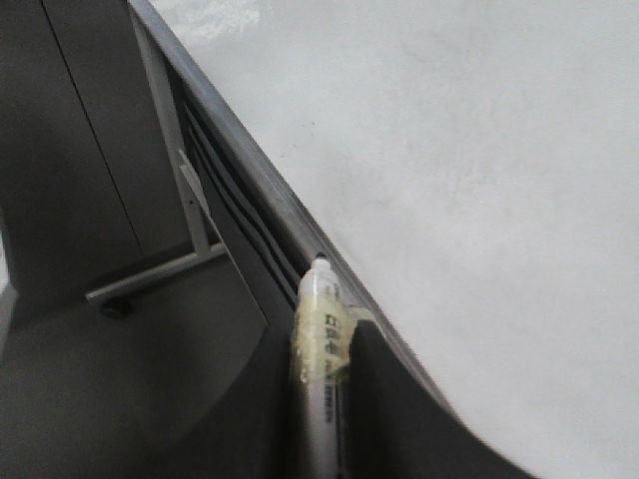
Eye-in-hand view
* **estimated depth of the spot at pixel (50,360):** 117.5 cm
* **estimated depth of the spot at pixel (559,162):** 22.4 cm
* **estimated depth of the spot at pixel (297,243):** 31.0 cm
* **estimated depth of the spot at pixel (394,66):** 29.3 cm
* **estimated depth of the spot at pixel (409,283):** 25.9 cm
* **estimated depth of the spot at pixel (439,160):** 26.2 cm
